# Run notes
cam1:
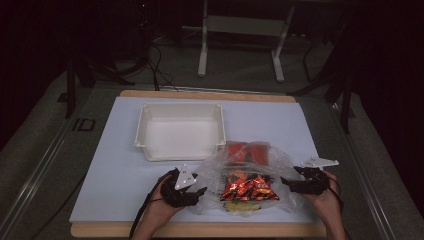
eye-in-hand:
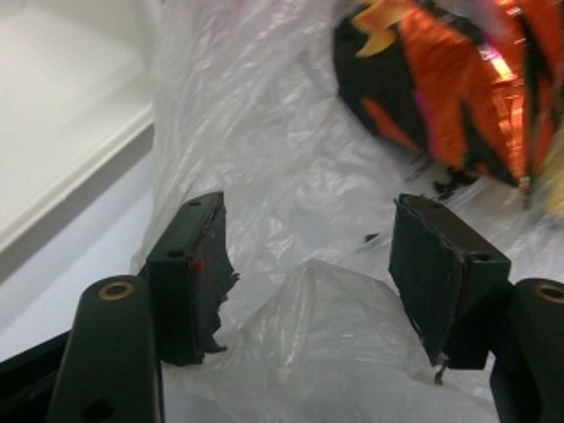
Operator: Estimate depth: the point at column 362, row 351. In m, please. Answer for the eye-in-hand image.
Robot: 0.119 meters
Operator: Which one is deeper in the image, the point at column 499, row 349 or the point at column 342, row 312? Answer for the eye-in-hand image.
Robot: the point at column 342, row 312
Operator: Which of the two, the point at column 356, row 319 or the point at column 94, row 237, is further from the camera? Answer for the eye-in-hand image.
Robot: the point at column 94, row 237
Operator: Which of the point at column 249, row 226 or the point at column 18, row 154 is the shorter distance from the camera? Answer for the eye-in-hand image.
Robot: the point at column 249, row 226
